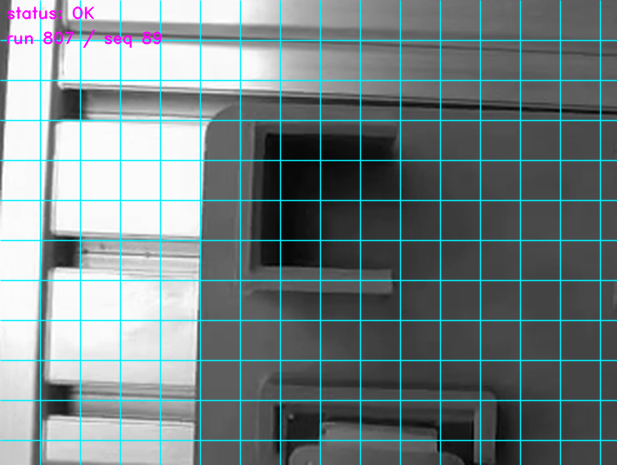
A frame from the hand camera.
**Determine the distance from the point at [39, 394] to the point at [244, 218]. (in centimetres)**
8.9 cm.

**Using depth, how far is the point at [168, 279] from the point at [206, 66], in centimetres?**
5.8 cm.

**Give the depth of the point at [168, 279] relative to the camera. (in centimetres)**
20.8 cm.

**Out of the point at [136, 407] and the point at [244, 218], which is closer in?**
The point at [244, 218].

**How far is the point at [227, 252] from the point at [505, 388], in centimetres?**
8.0 cm.

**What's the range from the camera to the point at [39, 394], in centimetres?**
20.8 cm.

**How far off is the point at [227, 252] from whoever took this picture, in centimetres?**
20.1 cm.

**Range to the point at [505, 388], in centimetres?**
19.6 cm.

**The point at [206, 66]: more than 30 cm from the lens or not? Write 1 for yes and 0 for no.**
0

